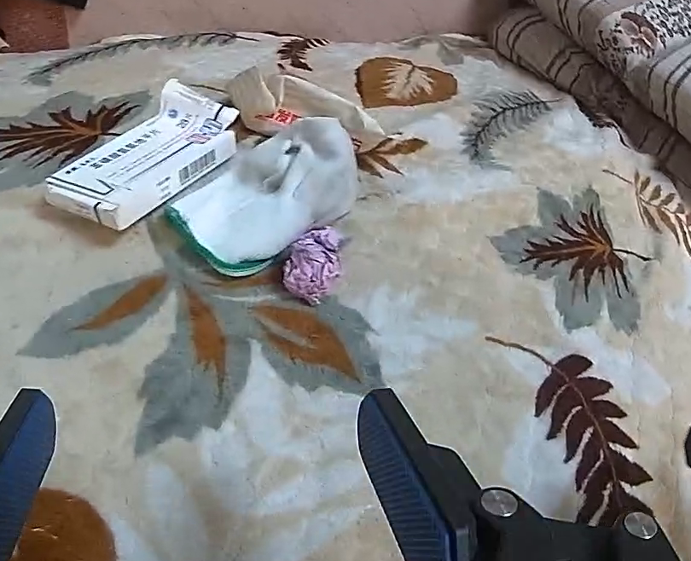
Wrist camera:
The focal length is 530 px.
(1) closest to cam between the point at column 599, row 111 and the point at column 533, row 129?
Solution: the point at column 533, row 129
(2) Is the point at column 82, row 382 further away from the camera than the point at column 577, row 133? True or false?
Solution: false
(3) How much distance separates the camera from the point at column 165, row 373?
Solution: 0.192 m
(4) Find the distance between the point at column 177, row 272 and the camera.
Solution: 0.233 m
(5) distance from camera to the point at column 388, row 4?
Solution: 0.599 m
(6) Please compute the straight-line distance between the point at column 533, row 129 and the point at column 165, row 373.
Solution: 0.416 m
